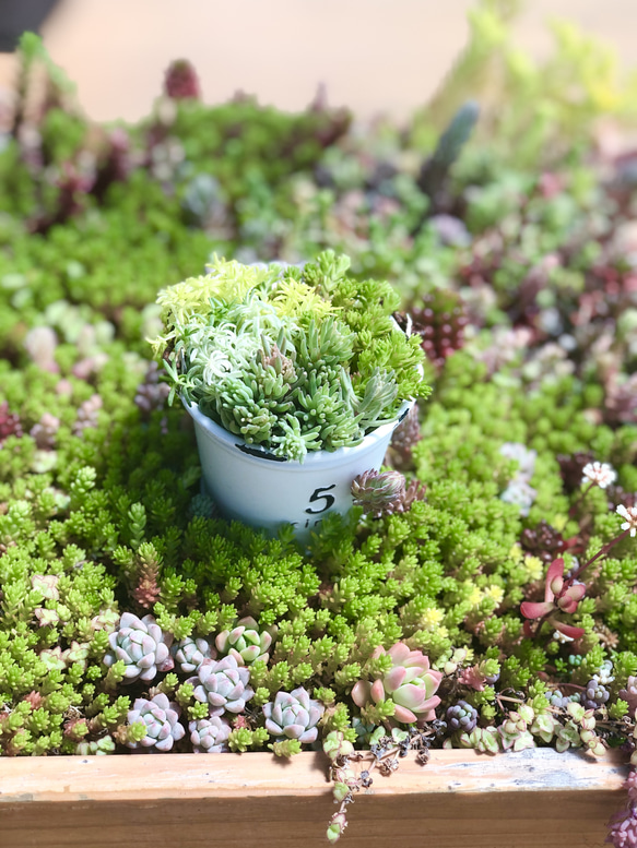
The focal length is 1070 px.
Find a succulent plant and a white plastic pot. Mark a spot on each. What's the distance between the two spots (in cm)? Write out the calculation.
Succulent plant: at (403, 685), depth ~ 40.8 cm
White plastic pot: at (280, 477), depth ~ 41.3 cm
Difference across the image ~ 9.2 cm
Depth difference = 41.3 - 40.8 = 0.5 cm
Total distance = sqrt(difference across the image**2 + depth difference**2) = sqrt(9.2**2 + 0.5**2) = 9.2 cm
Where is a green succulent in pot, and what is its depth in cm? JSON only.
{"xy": [288, 354], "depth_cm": 41.3}
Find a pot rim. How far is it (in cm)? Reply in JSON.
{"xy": [310, 455], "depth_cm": 40.1}
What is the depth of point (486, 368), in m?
0.550
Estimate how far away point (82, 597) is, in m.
0.425
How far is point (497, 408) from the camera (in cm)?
53.0
